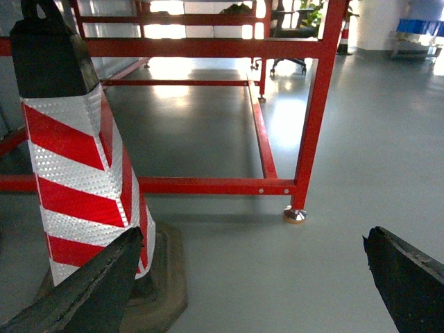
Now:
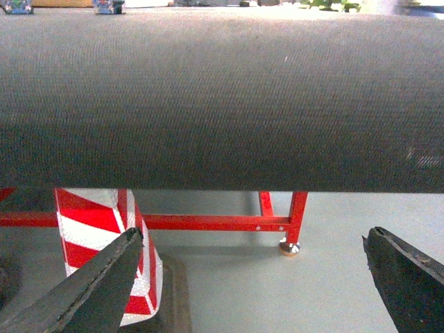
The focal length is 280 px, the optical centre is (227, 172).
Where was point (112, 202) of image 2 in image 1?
[95, 131]
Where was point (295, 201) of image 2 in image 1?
[302, 161]
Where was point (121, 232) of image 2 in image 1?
[105, 169]
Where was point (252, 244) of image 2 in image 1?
[254, 212]
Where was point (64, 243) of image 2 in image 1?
[40, 180]
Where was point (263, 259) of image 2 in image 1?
[266, 226]
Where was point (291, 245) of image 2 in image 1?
[297, 212]
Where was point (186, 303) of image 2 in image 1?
[181, 268]
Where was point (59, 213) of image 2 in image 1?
[31, 138]
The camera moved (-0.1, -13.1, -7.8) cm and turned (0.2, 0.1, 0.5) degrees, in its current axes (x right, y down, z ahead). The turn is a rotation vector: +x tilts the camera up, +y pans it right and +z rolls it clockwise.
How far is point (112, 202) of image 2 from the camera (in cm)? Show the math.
In image 1: (95, 131)
Lens distortion: small
Corrected for the turn = (95, 131) rotated by (-0.2, -0.1, -0.5) degrees = (94, 133)
Shift in y = 133 − 202 = -69 px
Pixels from centre = 133 − 172 = -39 px
Depth = (focal length × move down − pixels from centre × move ahead) / shift = (280 × (-13.1) − (-39) × (-7.8)) / (-69) = (-3668 − 304.2) / (-69) = -3972.2 / (-69) = 57.6 cm
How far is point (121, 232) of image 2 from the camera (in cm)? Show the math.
In image 1: (105, 169)
Lens distortion: small
Corrected for the turn = (105, 169) rotated by (-0.2, -0.1, -0.5) degrees = (104, 171)
Shift in y = 171 − 232 = -61 px
Pixels from centre = 171 − 172 = -1 px
Depth = (focal length × move down − pixels from centre × move ahead) / shift = (280 × (-13.1) − (-1) × (-7.8)) / (-61) = (-3668 − 7.8) / (-61) = -3675.8 / (-61) = 60.3 cm
